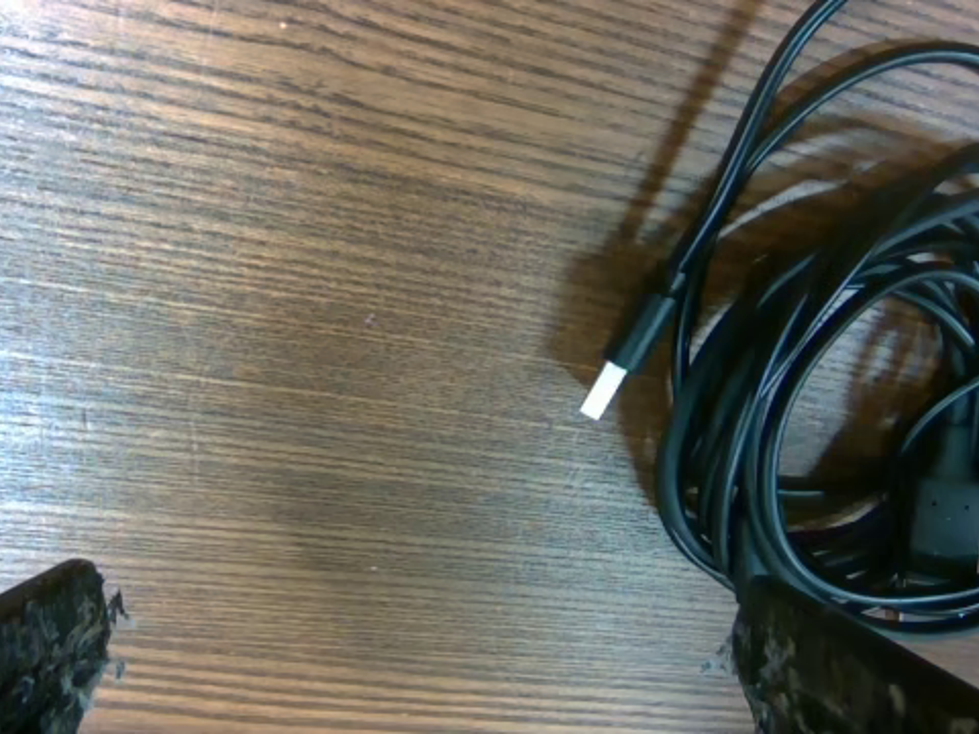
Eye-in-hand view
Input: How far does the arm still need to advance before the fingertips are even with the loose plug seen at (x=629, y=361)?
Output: 5.2 cm
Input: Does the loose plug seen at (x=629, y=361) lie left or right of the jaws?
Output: Right
